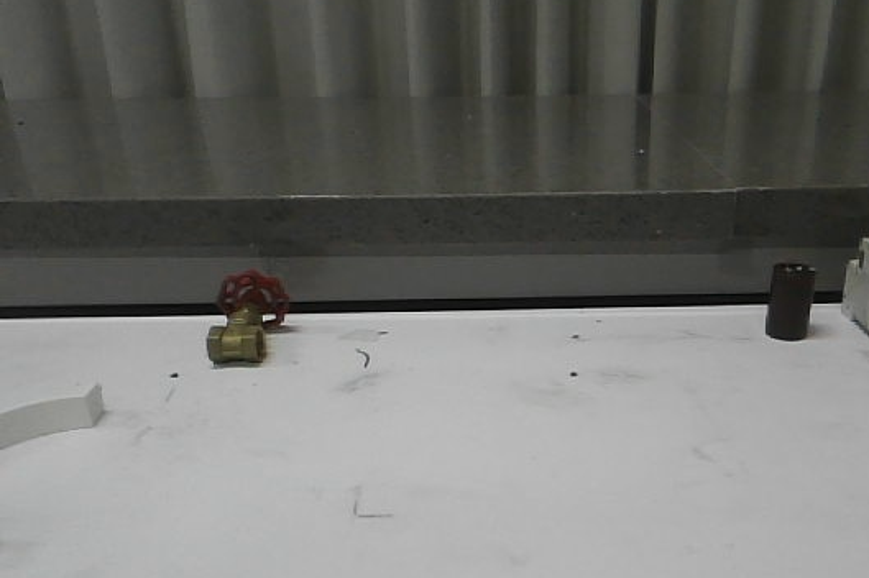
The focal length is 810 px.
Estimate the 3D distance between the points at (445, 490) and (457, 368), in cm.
15.1
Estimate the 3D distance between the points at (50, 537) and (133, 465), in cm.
6.8
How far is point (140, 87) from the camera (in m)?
1.21
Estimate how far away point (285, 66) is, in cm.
128.5
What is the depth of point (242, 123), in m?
1.23
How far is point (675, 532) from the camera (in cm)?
38.7
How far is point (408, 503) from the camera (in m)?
0.41
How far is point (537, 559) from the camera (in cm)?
37.2
